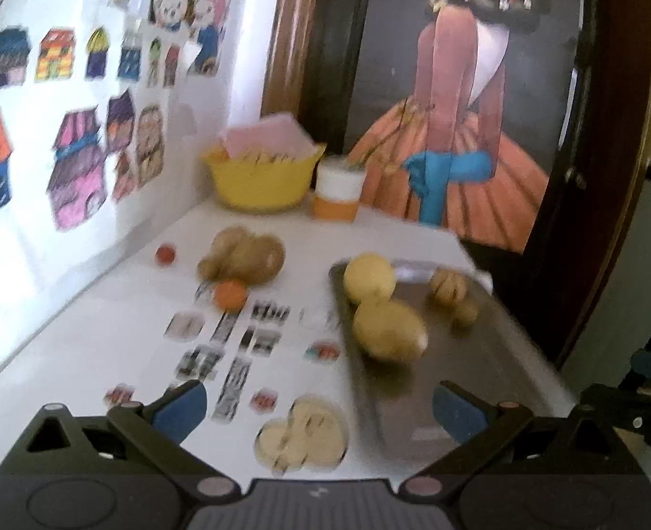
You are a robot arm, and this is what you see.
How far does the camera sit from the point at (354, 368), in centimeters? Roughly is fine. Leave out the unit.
28
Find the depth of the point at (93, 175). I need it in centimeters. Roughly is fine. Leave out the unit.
29
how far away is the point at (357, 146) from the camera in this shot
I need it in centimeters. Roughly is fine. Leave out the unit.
89
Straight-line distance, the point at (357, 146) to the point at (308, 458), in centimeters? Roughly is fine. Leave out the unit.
82
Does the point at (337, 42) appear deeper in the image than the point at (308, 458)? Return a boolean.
true
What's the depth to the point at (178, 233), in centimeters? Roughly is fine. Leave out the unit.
47
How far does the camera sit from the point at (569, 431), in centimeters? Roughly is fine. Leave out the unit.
7
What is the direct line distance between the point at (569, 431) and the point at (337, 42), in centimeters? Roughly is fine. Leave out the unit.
93
